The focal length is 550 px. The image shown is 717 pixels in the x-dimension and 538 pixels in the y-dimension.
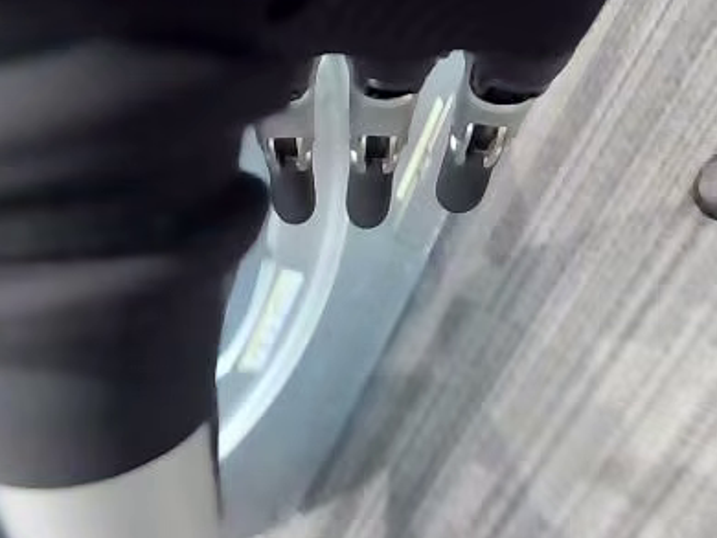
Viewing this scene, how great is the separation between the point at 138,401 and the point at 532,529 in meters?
0.64

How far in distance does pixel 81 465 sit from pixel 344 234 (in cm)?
43.5

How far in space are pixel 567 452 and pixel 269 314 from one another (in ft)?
1.16

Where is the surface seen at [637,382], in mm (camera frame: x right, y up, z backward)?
(278, -114, -561)

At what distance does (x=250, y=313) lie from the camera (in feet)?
1.50

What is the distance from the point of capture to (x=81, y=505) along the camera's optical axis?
2.48 inches

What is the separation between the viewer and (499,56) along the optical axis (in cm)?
9.7

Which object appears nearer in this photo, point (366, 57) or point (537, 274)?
point (366, 57)

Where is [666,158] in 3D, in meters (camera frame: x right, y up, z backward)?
(0.304, 0.109, -0.560)

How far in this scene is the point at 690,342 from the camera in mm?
542

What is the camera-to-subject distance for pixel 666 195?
558 millimetres

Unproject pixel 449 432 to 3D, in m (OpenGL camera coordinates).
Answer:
(0.105, -0.191, -0.648)

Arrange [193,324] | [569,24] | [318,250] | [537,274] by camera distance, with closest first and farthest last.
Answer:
[193,324] < [569,24] < [318,250] < [537,274]

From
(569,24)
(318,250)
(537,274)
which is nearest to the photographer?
(569,24)

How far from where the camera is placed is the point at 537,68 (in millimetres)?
111

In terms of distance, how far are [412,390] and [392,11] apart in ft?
2.07

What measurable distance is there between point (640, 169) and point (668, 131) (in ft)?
0.14

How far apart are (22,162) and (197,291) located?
2.1cm

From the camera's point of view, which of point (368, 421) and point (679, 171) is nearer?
point (679, 171)

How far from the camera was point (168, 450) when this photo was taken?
66mm

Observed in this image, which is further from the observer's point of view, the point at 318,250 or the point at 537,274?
the point at 537,274

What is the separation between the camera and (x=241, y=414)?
48.5 cm

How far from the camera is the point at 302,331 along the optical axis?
49.0 cm
